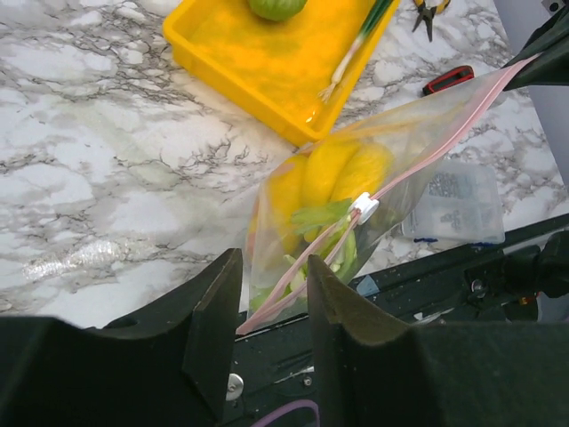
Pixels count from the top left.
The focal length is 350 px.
Prompt: The point at (241, 359): more than 90cm from the lens or not? Write 1 for yes and 0 for no.
Response: 0

Prompt: Report the depth difference of the point at (298, 132) with respect to the point at (3, 278). I need it in centimetres.
Response: The point at (298, 132) is 11.4cm farther back.

Prompt: Say the depth of the point at (340, 378). I need it in centimetres.
Response: 6.1cm.

Prompt: What's the straight distance from the point at (3, 278) over to the point at (29, 120) (centimetres)?
Response: They're about 18.0cm apart.

